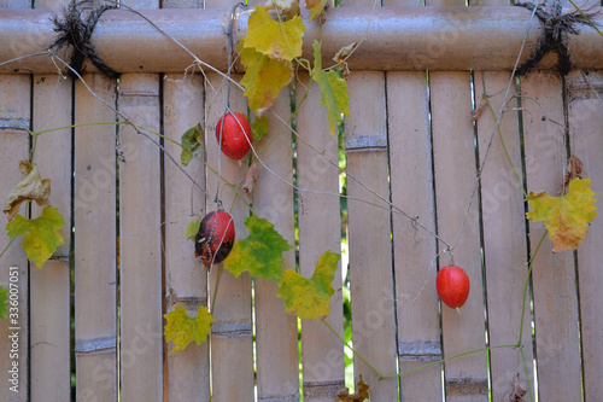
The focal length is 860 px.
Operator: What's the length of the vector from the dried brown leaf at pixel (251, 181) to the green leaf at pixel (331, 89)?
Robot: 15.9 cm
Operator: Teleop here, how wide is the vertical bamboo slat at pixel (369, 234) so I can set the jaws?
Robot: About 4.7 cm, judging by the image.
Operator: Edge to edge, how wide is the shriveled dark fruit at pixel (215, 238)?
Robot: 4.3 cm, roughly.
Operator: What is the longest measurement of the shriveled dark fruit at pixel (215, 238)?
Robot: 6.4 cm, roughly.
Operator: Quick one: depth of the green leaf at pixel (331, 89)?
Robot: Estimated at 96.4 cm.
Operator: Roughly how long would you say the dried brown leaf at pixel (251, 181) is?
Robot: Maybe 4.6 cm.
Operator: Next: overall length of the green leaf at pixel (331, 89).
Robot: I'd guess 10.4 cm.
